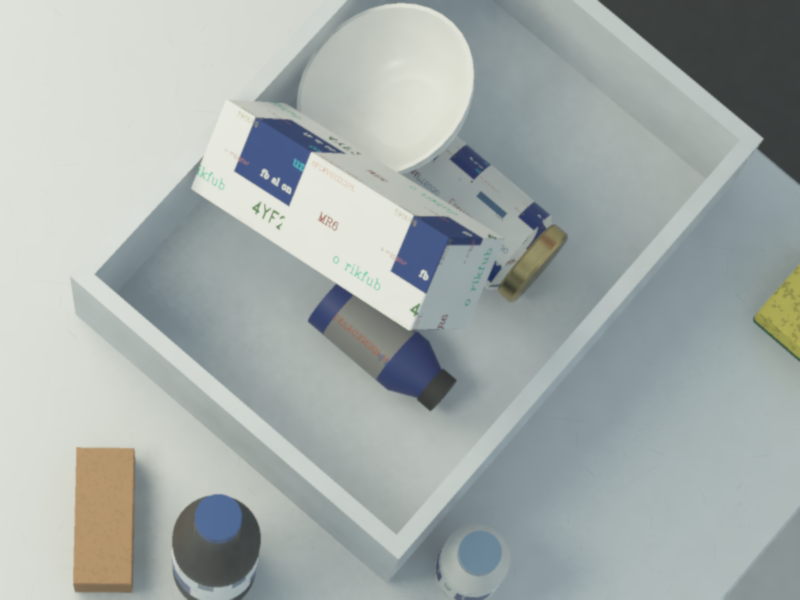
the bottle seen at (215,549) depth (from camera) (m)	1.96
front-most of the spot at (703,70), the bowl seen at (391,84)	bowl seen at (391,84)
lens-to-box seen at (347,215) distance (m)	2.02
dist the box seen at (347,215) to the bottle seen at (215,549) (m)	0.24
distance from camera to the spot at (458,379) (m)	2.19
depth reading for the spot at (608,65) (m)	2.20
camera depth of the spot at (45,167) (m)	2.21
